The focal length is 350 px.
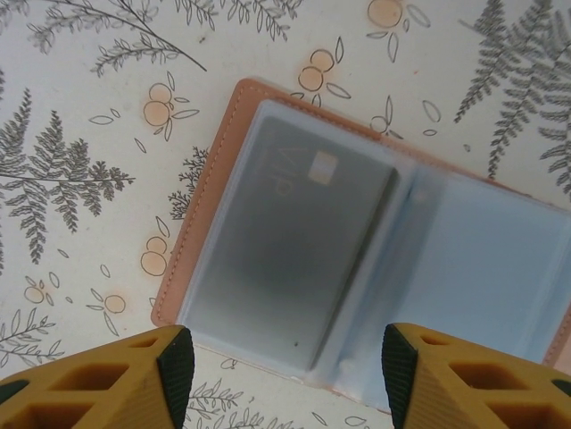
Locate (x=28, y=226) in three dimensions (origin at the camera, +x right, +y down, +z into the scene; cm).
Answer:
(-10.6, 0.5, 14.2)

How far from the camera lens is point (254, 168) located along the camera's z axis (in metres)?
0.129

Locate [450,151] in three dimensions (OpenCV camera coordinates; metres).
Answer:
(0.064, -0.024, 0.138)

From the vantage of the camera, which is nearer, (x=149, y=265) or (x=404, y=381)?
(x=404, y=381)

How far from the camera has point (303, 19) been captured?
0.435 ft

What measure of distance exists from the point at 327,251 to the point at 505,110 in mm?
88

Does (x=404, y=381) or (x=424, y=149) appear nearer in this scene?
(x=404, y=381)

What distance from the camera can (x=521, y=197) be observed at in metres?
0.130

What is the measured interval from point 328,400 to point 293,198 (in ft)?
0.290

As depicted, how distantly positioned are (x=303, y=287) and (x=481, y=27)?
0.393 feet

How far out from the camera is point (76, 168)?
0.458ft

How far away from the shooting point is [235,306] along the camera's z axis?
0.448 feet

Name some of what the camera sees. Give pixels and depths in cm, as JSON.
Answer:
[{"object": "open card holder", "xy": [213, 206], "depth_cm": 13.6}, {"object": "floral table", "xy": [80, 108], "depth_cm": 13.7}]

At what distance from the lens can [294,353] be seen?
0.138m

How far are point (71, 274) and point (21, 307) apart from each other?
0.026m

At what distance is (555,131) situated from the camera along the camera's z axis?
0.136 m

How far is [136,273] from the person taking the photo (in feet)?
0.473
